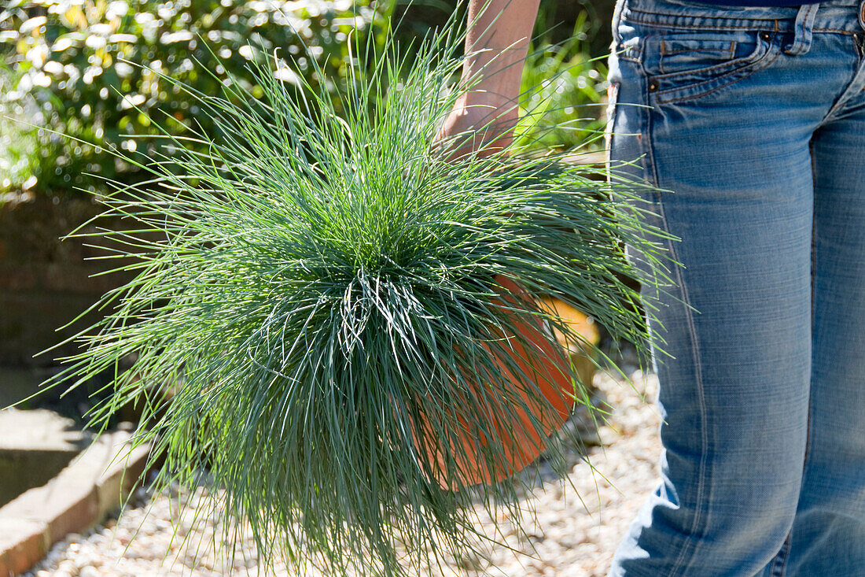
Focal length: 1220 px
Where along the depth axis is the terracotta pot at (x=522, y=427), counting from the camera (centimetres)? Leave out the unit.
109.3
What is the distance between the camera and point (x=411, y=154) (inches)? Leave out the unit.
44.2
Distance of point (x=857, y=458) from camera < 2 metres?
Yes
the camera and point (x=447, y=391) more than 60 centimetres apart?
Yes
